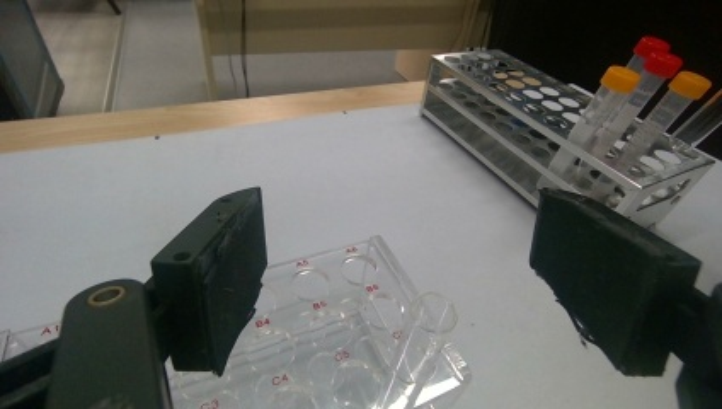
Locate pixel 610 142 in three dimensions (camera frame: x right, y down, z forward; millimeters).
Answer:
(197, -49, 289)

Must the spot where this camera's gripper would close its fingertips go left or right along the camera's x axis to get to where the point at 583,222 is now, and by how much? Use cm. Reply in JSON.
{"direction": "right", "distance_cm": 4.0}

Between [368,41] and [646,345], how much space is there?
1.669 metres

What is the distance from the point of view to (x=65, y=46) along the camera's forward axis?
215.9 cm

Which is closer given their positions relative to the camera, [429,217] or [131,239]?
[131,239]

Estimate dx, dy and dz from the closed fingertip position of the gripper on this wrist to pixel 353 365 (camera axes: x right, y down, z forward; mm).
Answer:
(-13, 58, 26)

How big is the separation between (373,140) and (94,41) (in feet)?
8.769

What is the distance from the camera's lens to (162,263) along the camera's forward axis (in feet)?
0.211

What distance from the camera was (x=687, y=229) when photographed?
33.4 centimetres

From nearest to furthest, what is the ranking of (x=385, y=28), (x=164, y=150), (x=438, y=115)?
(x=164, y=150) < (x=438, y=115) < (x=385, y=28)

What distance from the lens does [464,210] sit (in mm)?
323

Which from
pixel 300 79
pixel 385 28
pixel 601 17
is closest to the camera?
pixel 601 17

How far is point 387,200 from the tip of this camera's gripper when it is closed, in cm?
21.2

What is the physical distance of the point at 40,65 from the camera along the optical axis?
4.626 ft

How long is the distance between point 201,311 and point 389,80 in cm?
231.5

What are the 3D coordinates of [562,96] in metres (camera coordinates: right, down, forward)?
(0.193, -0.104, 0.352)

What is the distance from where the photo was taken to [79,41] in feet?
7.347

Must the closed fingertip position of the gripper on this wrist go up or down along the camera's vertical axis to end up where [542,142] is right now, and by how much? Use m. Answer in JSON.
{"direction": "up", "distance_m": 0.058}

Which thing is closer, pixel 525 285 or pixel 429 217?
pixel 525 285

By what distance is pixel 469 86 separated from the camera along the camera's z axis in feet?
1.195

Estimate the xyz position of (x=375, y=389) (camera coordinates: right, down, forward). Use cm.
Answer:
(0.5, 6.7, 13.3)

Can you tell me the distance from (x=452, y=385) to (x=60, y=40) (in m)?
2.987

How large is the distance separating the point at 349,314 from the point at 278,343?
1.23 inches

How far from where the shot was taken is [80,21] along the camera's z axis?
2.513 m

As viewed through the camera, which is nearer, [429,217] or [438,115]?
[429,217]

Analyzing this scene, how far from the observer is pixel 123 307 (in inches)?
2.37

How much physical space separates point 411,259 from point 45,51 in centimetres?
191.6
